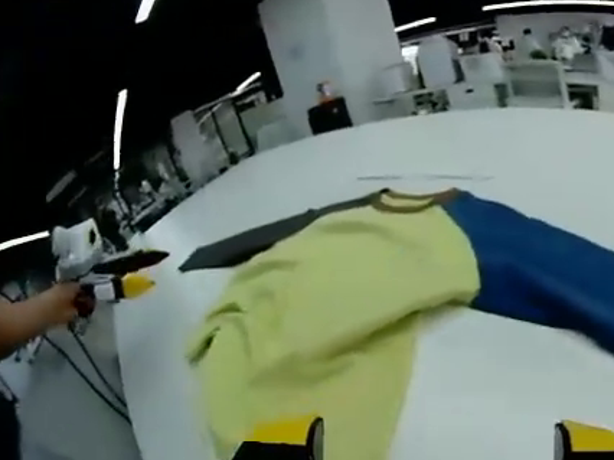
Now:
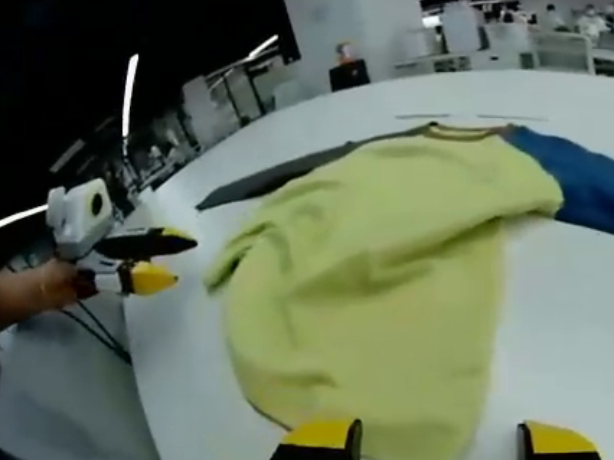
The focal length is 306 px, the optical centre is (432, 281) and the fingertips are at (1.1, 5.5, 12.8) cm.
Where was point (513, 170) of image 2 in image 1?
[441, 252]
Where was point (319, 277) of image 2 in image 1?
[270, 365]
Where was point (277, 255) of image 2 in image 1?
[241, 338]
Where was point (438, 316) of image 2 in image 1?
[355, 408]
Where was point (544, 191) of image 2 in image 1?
[462, 278]
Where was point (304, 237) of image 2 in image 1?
[261, 322]
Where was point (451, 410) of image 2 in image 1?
out of view
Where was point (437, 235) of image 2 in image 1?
[365, 328]
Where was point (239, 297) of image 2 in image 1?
[212, 377]
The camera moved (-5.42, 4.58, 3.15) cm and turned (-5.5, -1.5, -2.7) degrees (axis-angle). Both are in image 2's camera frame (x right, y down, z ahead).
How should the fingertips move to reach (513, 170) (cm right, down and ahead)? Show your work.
In image 1: (441, 252)
Lens distortion: too large to triangulate
Depth by eye ≈ 26.0 cm
Right of the camera ≈ 7.4 cm
Down from the camera ≈ -10.2 cm
Offset = (right, down, depth) - fingertips = (7.4, -10.2, 26.0) - (1.1, 5.5, 12.8) = (6.3, -15.7, 13.2) cm
Would the fingertips close on that exact spot? no
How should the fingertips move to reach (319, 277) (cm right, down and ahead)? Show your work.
In image 1: (270, 365)
Lens distortion: too large to triangulate
Depth by eye ≈ 18.6 cm
Right of the camera ≈ -7.2 cm
Down from the camera ≈ -0.3 cm
Offset = (right, down, depth) - fingertips = (-7.2, -0.3, 18.6) - (1.1, 5.5, 12.8) = (-8.3, -5.8, 5.8) cm
Would the fingertips close on that exact spot? no
